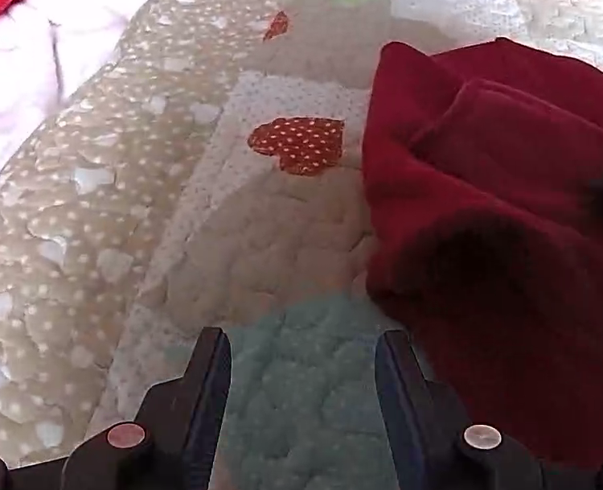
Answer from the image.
From where the picture was taken, pixel x=280, y=393 is about 6.1 in away.
Along the camera's viewing axis, pixel x=152, y=182 is 8.2 in out.
In terms of distance to the camera, between pixel x=26, y=435 and pixel x=191, y=207 the larger belongs to pixel x=191, y=207.
From the viewpoint of this photo, pixel x=87, y=136 is 8.7 in away.
In camera coordinates, pixel x=388, y=6 has a depth of 12.2 in.
